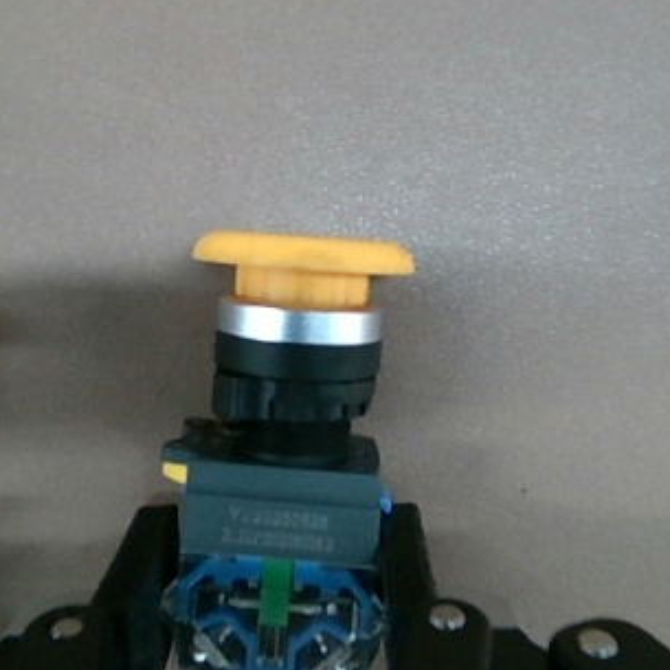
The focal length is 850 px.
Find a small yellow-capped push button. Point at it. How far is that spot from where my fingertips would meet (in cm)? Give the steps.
Where the fingertips would meet: at (276, 550), depth ≈ 16.4 cm
Small yellow-capped push button: at (291, 271), depth ≈ 15.3 cm
Forward = object depth − fingertip depth = 15.3 − 16.4 = -1.1 cm
Right of the fingertips ≈ 0.3 cm
Down from the fingertips ≈ -5.4 cm
Total distance = √(forward² + right² + down²) = √((-1.1)² + 0.3² + (-5.4)²) = 5.5 cm
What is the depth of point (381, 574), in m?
0.144
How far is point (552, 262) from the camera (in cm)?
17.2
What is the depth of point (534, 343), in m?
0.172
